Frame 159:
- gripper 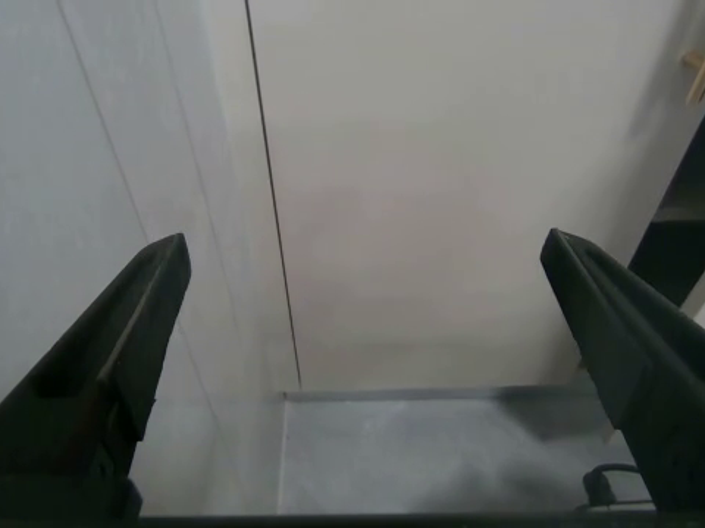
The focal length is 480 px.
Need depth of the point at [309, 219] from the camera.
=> 48.1 centimeters
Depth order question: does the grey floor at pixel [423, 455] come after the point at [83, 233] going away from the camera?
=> Yes
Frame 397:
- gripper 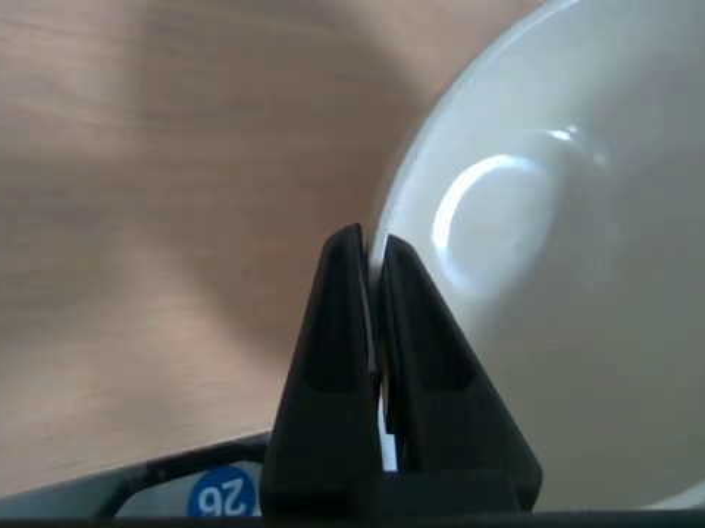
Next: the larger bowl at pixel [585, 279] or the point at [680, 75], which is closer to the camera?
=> The point at [680, 75]
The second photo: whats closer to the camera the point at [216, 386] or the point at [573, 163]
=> The point at [216, 386]
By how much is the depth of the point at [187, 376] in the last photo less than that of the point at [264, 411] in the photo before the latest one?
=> 45.0 centimeters
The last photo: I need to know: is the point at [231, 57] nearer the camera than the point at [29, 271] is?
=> No
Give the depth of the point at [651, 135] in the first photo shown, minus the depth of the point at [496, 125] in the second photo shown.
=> 28.6 centimeters
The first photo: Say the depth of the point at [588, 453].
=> 74.0 centimeters
